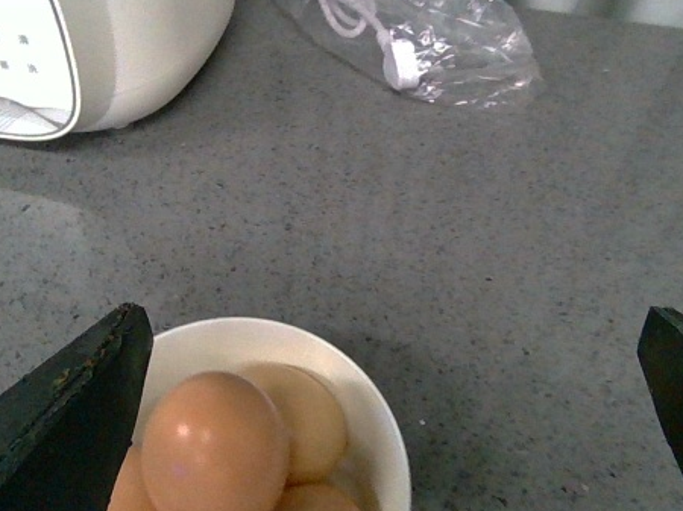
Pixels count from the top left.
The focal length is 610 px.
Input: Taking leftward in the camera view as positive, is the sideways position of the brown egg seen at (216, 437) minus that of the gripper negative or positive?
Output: positive
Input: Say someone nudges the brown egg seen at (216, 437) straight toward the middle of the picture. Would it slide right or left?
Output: right
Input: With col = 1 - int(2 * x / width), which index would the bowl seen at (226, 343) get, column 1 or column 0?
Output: column 1
